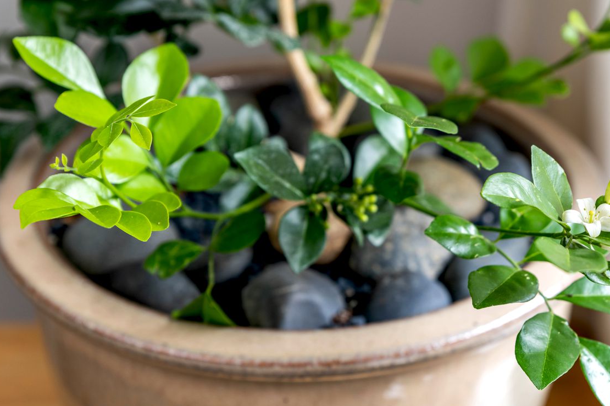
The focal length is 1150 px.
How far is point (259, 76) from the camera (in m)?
0.77
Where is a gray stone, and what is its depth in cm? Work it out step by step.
Location: (108, 247)
Opposite edges: (62, 247), (177, 237)
Apparent span = √((177 − 62)² + (247 − 237)²) = 115 px
Real span ≈ 6.2 cm
Depth = focal length × real span / apparent span = 1150 × 6.2 / 115 = 62.0 cm
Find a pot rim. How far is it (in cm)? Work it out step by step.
Location: (269, 342)
Opposite edges: (34, 301), (574, 276)
Apparent span = √((574 − 34)² + (301 − 276)²) = 541 px
Real span ≈ 25.5 cm
Depth = focal length × real span / apparent span = 1150 × 25.5 / 541 = 54.2 cm
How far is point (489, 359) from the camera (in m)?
0.56
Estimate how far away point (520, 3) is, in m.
0.83
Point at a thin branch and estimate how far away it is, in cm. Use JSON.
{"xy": [380, 20], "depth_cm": 69.5}
